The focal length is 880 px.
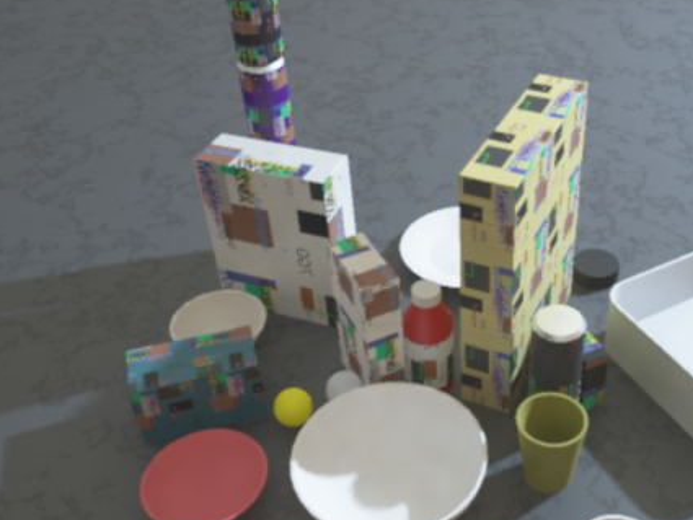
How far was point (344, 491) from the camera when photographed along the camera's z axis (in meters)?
0.864

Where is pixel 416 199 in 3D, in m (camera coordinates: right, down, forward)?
(0.101, -0.087, 1.263)

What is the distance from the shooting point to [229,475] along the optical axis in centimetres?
89.8

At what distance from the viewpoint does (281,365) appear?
1.020 metres

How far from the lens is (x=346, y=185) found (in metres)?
0.988

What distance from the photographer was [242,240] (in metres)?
1.039

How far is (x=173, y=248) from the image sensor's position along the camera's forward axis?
1.219 meters

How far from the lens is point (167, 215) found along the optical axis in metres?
1.284

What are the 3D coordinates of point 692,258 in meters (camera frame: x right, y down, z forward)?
(0.405, -0.002, 0.991)

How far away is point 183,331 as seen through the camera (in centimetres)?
105.5

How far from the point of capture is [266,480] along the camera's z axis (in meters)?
0.893

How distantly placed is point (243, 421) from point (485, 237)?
34.3 centimetres

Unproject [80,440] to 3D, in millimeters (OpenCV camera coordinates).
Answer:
(-276, 190, 961)

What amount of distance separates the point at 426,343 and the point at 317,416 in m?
0.133
